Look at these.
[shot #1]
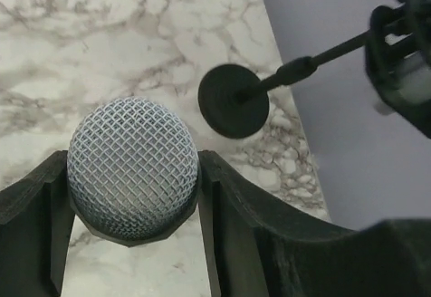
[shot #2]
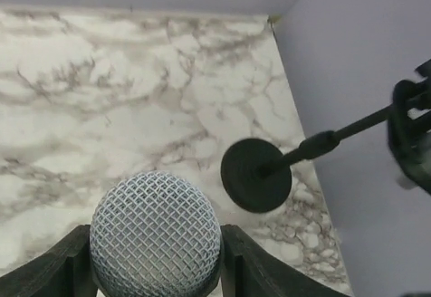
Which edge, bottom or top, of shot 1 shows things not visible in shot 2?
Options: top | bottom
bottom
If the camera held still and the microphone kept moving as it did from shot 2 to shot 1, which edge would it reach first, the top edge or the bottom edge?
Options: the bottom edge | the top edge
the top edge
